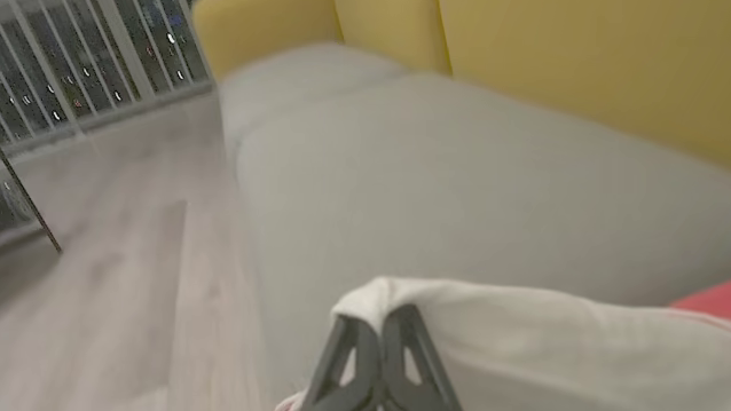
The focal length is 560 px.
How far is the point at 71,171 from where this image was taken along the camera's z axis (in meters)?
3.265

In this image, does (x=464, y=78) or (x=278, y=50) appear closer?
(x=464, y=78)

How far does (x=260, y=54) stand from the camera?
8.611 ft

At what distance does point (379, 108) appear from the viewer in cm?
118.3

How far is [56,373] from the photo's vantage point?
4.233 feet

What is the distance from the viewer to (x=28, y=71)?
343.9 centimetres

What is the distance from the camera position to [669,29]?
0.718 m

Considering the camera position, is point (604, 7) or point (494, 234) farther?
point (604, 7)

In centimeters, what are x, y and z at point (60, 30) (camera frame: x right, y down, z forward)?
(-180.0, -103.1, 342.0)

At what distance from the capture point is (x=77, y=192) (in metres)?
2.757

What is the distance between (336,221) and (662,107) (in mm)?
468

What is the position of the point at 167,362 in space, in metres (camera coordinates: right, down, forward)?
(-0.434, 0.345, 1.207)

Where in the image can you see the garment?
[618,398]

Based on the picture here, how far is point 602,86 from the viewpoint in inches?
34.75

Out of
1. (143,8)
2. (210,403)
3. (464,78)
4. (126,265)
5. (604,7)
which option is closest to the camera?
(604,7)

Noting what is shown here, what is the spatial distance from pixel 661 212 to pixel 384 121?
598 millimetres

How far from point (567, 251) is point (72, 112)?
12.120 ft

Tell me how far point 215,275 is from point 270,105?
488 millimetres
